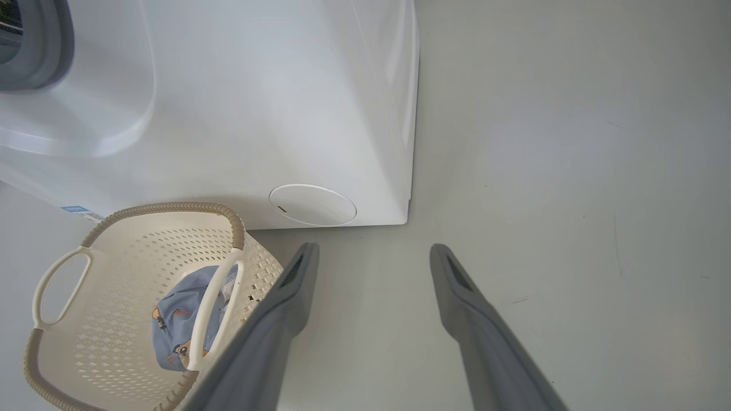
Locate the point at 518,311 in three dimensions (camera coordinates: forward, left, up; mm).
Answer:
(298, -161, -118)

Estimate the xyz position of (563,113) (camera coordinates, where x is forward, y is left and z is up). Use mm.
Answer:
(396, -280, 127)

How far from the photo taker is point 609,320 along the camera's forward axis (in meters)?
0.27

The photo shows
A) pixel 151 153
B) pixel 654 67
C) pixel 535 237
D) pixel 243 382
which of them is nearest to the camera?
pixel 243 382

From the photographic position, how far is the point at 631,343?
254 millimetres

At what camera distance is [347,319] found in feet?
1.16

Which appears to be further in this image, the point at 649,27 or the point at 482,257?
the point at 649,27

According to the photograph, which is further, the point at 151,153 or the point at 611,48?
the point at 611,48

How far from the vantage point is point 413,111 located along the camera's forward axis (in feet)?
1.44

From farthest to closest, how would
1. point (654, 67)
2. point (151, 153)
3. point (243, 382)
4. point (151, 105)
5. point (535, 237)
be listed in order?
point (654, 67)
point (535, 237)
point (151, 153)
point (151, 105)
point (243, 382)

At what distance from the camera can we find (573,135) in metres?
0.38

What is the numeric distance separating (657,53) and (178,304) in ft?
2.44

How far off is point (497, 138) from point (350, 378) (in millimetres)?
373

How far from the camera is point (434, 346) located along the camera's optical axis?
307mm

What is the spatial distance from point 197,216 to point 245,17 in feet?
0.93

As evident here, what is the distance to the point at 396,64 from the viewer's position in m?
0.31

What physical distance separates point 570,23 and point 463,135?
0.964 ft

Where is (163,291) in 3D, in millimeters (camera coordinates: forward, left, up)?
(454, 339, -148)

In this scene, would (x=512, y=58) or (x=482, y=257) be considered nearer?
(x=482, y=257)

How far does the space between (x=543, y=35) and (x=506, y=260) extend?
0.41 meters

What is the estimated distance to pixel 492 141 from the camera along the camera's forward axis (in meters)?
0.41

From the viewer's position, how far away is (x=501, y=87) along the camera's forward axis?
454mm

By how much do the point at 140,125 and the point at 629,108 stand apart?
576 mm
